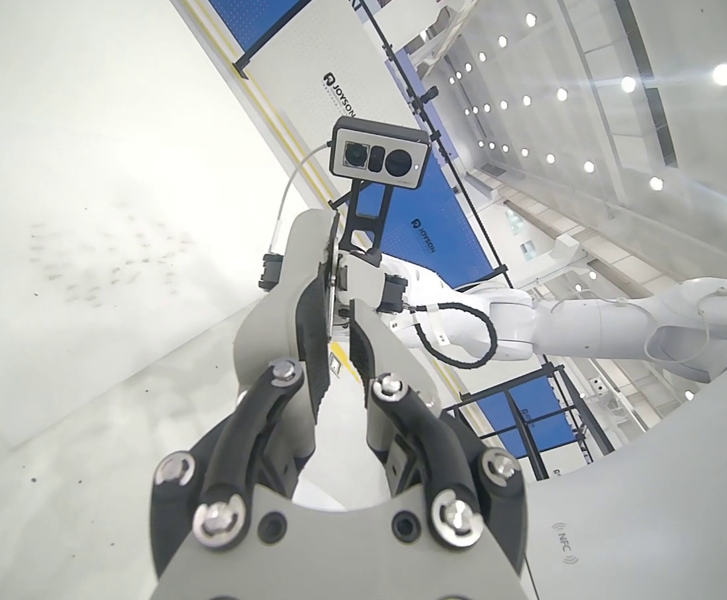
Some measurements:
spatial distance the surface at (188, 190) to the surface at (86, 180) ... 115 mm
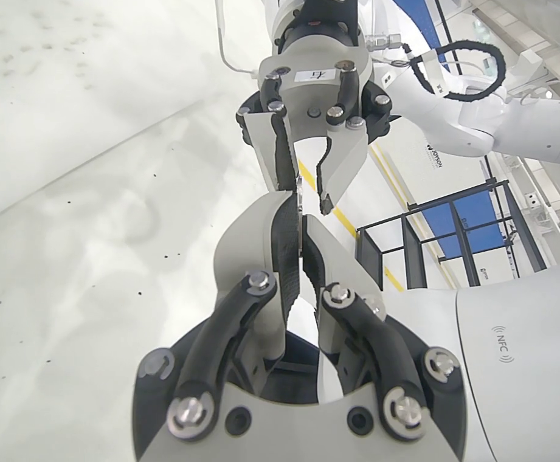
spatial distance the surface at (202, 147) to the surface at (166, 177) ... 62 mm
